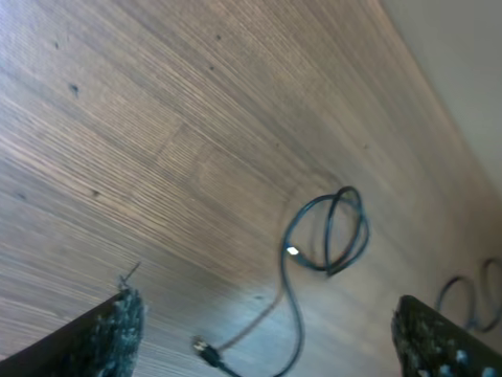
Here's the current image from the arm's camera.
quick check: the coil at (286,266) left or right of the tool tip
Right, I think.
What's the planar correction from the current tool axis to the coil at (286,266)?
It's 1.4 cm to the right and 17.5 cm down in the gripper's frame.
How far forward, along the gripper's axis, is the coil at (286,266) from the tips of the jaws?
Roughly 23.6 cm ahead of the tips.
